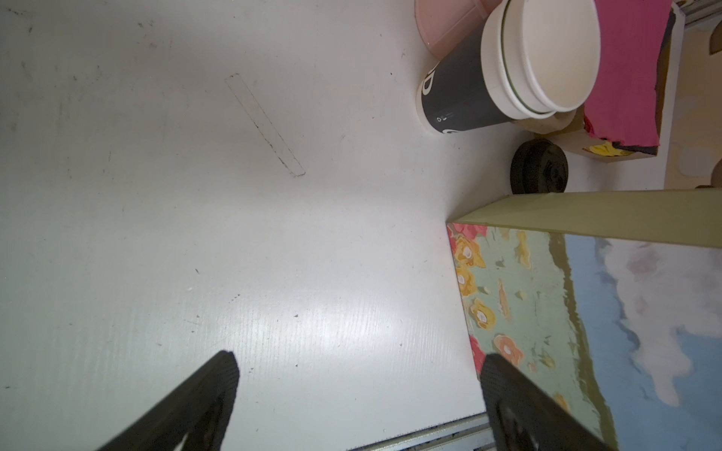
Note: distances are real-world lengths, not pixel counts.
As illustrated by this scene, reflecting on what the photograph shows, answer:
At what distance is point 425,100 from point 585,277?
19.5 centimetres

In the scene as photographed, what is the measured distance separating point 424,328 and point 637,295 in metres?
0.19

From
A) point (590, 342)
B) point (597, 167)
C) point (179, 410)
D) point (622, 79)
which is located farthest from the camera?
point (597, 167)

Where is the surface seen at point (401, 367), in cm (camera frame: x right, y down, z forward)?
(4.6, 15.0, 28.6)

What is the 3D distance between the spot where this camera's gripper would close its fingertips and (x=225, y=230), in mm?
165

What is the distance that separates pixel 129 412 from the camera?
0.19 m

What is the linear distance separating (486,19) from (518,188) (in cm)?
20.8

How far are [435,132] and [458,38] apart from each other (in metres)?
0.08

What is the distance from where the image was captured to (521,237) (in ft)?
0.70

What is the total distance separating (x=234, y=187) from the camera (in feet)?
0.68

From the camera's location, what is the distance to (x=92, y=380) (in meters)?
0.18

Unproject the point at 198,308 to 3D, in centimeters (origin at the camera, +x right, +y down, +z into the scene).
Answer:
(-13.0, 6.2, 20.2)

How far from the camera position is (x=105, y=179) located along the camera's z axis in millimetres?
175

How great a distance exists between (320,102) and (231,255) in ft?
0.49

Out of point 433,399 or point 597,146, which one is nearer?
point 433,399

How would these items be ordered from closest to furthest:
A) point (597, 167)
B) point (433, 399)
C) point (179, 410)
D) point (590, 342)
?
point (179, 410), point (590, 342), point (433, 399), point (597, 167)

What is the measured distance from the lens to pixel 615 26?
0.32 metres

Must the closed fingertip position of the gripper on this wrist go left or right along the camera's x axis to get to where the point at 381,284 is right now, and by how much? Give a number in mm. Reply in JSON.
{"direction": "right", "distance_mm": 23}

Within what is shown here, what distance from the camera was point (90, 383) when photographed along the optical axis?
178 mm

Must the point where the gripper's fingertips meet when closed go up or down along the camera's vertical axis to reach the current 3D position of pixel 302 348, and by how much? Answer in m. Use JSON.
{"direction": "down", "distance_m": 0.057}

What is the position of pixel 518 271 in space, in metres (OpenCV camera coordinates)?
(0.140, 0.038, 0.222)

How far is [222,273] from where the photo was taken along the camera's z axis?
0.21 metres

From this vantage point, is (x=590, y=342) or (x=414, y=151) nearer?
(x=590, y=342)

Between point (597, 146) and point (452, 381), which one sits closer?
point (452, 381)

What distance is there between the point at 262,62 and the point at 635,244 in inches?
11.24

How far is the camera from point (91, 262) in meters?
0.17

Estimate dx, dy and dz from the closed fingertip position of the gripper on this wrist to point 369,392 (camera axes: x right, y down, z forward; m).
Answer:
(0.010, 0.116, 0.177)
